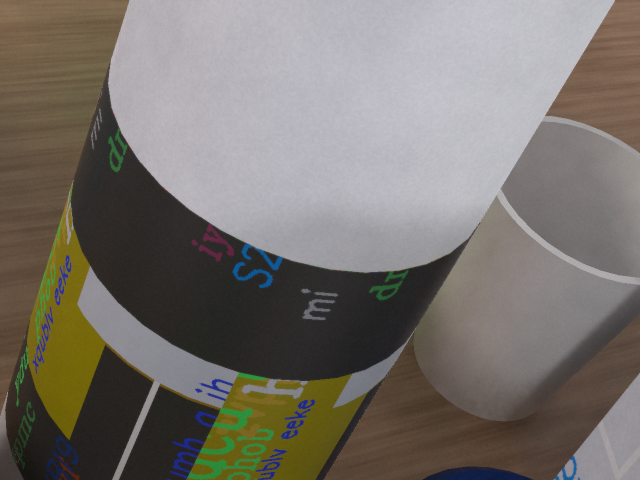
Depth of the spot at (512, 259) from the viewer in mm? A rough figure will do. -> 419 millimeters
From this vantage point, how far off is the cup located at (532, 290) in mm? A rough figure will do. -> 421 millimeters
How far from the camera would you say the spot at (295, 50) is in mm? A rough figure will do. -> 234 millimeters
What's the spatial distance between the spot at (445, 403) and the cup located at (532, 290) in mm? A rough figure will do. -> 69 millimeters
What's the distance from my viewpoint to the spot at (89, 425) in mm? A rough figure will do. -> 315 millimeters
What distance separates the spot at (89, 425) from the spot at (512, 259) in mm? A rough figure will do. -> 159 millimeters
What's the camera depth reading for the spot at (258, 350) in mm? A rough figure will do. -> 283 millimeters
